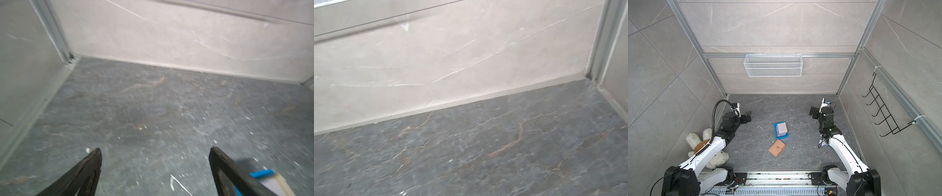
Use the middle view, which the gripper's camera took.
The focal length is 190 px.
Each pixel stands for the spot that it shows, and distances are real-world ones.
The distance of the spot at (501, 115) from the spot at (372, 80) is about 32.8 cm.
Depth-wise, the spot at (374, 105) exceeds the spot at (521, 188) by 19.9 cm.
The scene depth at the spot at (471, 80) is 51.6 cm.
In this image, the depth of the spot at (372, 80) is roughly 49.4 cm.
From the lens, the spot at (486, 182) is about 35.6 cm away.
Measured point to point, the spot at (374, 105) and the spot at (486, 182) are 36.4 cm apart.
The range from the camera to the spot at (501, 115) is 47.8 cm.
